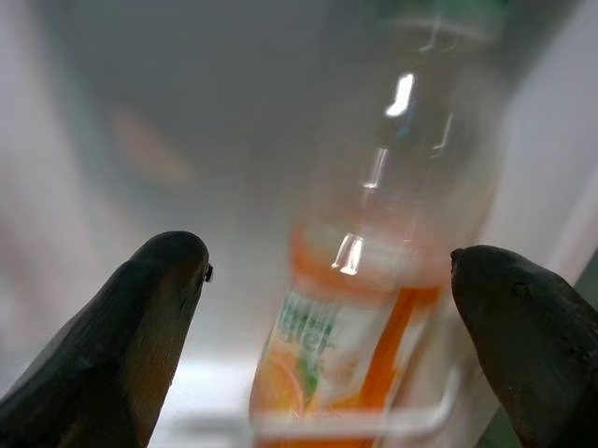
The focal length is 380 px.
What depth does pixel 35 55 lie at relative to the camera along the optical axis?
0.115 metres

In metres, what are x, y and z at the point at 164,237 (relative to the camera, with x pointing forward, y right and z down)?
(0.090, -0.032, 0.004)

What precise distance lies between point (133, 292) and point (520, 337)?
73mm

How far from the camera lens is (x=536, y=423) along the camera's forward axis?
68 millimetres

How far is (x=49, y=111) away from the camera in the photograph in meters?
0.124

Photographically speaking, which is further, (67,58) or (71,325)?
(67,58)

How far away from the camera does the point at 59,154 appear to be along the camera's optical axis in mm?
130

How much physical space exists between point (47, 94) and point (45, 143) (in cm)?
1.7

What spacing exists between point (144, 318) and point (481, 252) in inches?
2.95

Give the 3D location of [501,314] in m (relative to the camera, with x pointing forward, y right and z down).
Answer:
(0.078, 0.042, 0.020)

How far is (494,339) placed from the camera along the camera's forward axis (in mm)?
80

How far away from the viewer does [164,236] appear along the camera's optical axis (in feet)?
0.299

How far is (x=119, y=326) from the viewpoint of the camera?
6.1 centimetres

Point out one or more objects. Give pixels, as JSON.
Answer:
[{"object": "tilted orange juice bottle", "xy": [361, 308]}]

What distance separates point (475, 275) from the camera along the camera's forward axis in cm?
8.9

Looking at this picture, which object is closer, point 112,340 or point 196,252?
point 112,340

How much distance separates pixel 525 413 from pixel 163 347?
0.232 ft
